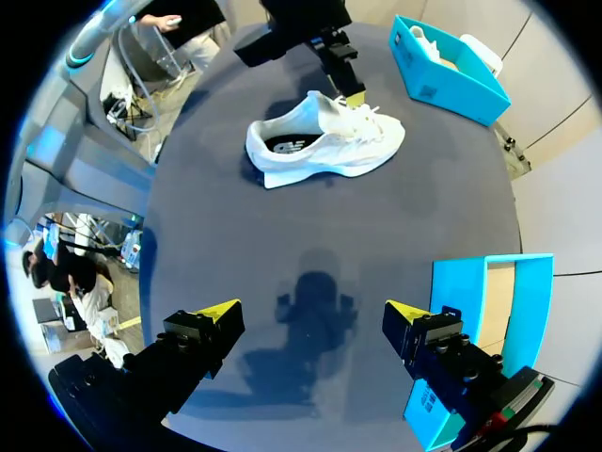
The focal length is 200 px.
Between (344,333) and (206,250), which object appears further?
(206,250)

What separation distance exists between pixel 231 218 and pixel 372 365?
38.2cm

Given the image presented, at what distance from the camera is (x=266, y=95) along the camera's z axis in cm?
39.4

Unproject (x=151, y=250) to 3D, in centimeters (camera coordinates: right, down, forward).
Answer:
(-37.1, 4.2, 34.1)

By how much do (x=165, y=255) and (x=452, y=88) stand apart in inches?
30.68

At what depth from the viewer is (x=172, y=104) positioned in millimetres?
1357

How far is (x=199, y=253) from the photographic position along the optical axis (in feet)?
1.107

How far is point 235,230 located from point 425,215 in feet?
1.176

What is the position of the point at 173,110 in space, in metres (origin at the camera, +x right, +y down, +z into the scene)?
(-1.421, -1.224, 1.343)

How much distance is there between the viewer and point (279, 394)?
29.0 cm

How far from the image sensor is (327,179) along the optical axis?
0.353m

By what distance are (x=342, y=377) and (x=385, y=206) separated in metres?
0.328

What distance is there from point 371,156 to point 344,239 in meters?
0.149

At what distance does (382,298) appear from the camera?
31.7 centimetres

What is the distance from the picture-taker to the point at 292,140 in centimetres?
32.0

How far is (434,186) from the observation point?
1.134 ft

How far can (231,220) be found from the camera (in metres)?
0.346

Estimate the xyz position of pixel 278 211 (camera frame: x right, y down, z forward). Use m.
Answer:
(-0.062, -0.036, 0.346)

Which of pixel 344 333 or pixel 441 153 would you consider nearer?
pixel 344 333

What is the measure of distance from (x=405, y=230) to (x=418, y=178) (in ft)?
0.371
